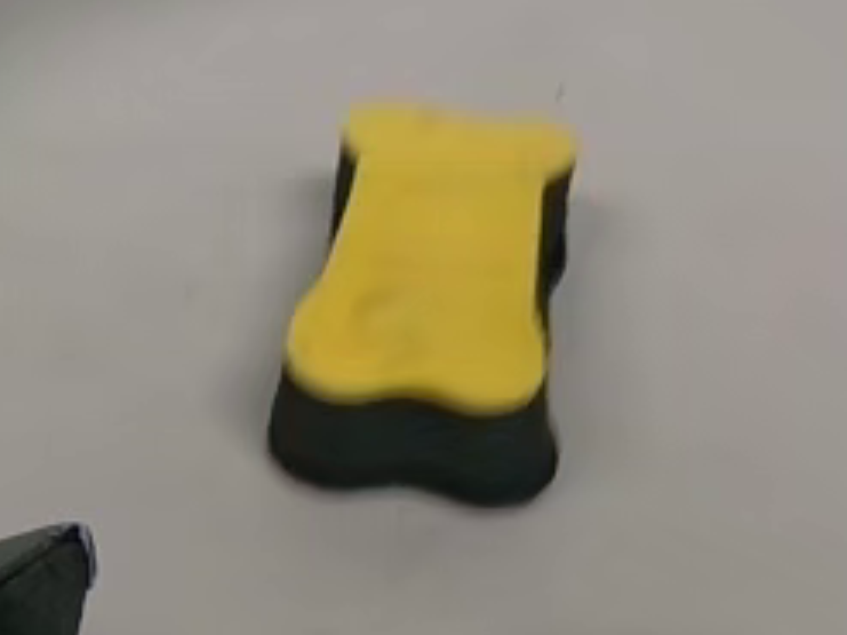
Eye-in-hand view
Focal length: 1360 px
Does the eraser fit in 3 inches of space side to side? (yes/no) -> Yes.
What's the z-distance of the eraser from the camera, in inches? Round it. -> 7 inches.
